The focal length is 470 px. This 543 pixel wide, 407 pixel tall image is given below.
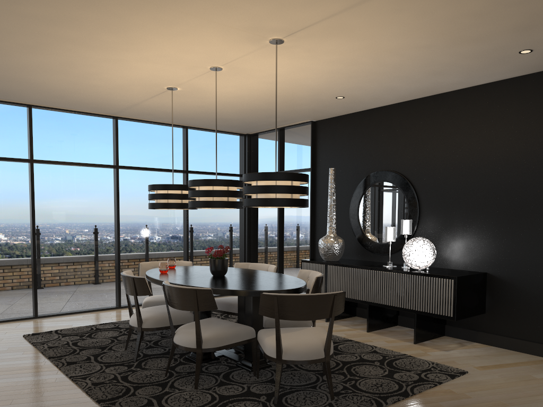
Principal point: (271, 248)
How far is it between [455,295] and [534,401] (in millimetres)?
1333

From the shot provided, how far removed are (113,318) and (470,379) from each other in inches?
171

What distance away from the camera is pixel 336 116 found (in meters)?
6.49

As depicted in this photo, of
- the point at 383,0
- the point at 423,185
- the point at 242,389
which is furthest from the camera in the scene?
the point at 423,185

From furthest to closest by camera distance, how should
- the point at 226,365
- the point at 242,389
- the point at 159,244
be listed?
the point at 159,244 → the point at 226,365 → the point at 242,389

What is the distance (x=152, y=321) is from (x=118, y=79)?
98.5 inches

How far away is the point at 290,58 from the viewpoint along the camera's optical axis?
13.5 ft

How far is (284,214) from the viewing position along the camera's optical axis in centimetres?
741

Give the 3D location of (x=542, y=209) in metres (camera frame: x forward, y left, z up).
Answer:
(4.48, -2.60, 0.37)

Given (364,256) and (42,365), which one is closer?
(42,365)

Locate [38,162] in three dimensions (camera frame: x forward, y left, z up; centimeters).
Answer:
(601, 299, 110)

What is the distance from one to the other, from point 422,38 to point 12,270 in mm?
5361

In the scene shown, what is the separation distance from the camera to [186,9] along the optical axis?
316 centimetres

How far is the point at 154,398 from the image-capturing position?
3.40m

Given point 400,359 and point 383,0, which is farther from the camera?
point 400,359

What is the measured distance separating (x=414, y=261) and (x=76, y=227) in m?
4.43

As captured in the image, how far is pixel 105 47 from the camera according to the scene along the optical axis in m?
3.89

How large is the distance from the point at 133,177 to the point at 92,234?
1.02 m

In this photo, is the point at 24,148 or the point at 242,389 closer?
the point at 242,389

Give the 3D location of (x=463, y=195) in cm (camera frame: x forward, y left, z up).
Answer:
(510, -209, 58)

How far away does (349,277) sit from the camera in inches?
221

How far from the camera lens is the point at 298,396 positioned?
347cm

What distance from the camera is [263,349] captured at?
139 inches
